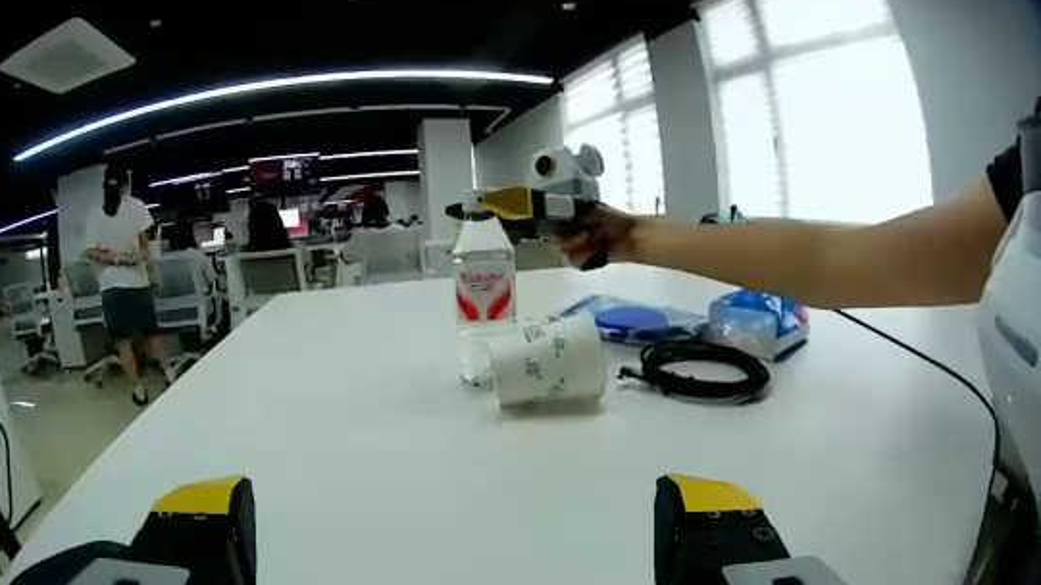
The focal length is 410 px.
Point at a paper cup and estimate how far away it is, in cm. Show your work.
Pixel: (545, 360)
Edge pixels: (493, 375), (603, 353)
Size in pixels = sqrt((603 - 493)^2 + (375 - 353)^2) = 112 px
Actual size ≈ 8.9 cm
Depth = focal length * actual size / size in pixels = 410 * 8.9 / 112 = 32.6 cm
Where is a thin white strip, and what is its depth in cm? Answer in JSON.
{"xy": [349, 74], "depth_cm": 401.1}
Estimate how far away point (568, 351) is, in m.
0.308
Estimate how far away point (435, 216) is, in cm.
558.0
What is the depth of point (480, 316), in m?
0.338
